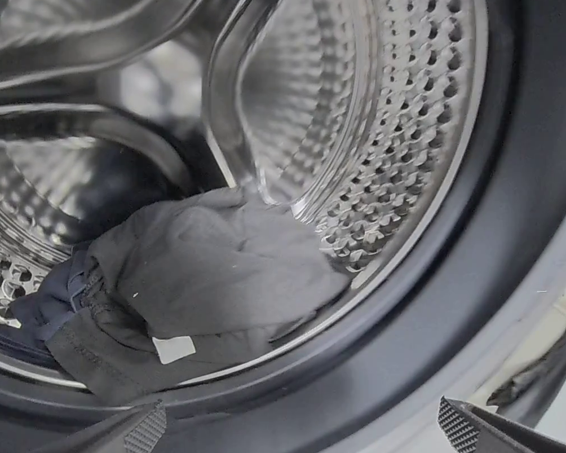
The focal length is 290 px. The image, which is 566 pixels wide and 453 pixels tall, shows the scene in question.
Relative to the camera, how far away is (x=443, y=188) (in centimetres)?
16.2

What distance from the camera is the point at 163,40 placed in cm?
23.4

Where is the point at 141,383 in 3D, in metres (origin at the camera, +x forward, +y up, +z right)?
(0.141, -0.087, -0.081)

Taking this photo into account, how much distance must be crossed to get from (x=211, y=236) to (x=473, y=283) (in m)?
0.15

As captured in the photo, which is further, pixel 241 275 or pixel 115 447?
pixel 241 275

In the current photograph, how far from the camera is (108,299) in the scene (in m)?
0.17

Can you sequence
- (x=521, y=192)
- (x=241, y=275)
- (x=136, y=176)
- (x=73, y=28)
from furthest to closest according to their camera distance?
1. (x=136, y=176)
2. (x=73, y=28)
3. (x=241, y=275)
4. (x=521, y=192)

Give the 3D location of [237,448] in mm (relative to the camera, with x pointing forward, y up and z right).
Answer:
(130, -119, -26)

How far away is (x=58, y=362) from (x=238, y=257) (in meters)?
0.12

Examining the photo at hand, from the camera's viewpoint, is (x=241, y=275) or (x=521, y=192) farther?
(x=241, y=275)

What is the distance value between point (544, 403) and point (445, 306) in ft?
1.73

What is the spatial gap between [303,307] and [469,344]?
10.4 centimetres

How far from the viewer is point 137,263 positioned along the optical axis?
165 mm

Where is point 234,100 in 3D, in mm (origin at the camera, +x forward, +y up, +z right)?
(289, 130, -50)

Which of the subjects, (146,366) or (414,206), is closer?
(146,366)

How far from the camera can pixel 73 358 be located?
0.14 meters

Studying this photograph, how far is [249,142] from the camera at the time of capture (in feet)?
1.08

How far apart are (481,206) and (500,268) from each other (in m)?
0.04

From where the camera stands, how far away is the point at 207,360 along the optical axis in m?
0.16

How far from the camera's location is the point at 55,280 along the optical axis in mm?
210

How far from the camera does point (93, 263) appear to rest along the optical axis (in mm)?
187

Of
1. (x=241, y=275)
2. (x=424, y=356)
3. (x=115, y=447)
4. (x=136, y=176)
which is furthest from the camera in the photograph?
(x=136, y=176)

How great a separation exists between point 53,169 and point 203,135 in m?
0.17
